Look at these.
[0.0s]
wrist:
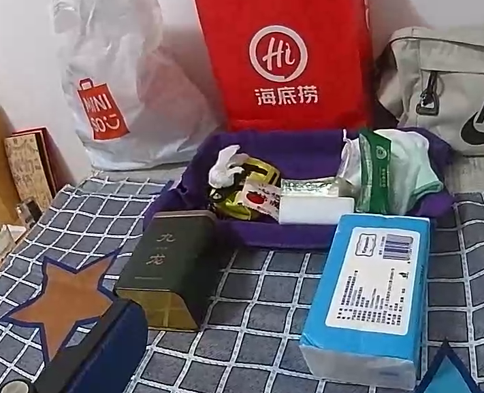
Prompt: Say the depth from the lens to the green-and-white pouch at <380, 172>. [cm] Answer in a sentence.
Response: I'd say 46 cm.

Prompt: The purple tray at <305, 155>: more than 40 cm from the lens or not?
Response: Yes

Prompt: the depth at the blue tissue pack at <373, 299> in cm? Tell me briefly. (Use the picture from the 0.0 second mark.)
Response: About 31 cm.

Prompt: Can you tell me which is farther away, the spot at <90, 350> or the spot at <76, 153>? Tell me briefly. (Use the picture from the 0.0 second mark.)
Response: The spot at <76, 153>, I'd say.

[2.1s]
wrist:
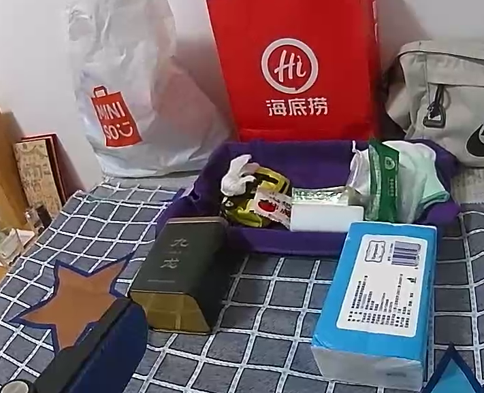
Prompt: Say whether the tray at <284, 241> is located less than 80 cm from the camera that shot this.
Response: Yes

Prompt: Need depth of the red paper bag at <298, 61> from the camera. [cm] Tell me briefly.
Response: Roughly 57 cm.

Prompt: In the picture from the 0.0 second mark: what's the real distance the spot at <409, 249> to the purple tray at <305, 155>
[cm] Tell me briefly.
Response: Looks like 29 cm.

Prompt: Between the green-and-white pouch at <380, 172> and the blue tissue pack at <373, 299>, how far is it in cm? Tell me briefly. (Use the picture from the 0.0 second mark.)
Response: Roughly 19 cm in a straight line.

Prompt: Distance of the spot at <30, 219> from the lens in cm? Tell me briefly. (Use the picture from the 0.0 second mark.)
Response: 91 cm.

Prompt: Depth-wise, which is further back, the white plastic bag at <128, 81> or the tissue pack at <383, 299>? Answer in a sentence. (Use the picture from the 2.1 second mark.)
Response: It would be the white plastic bag.

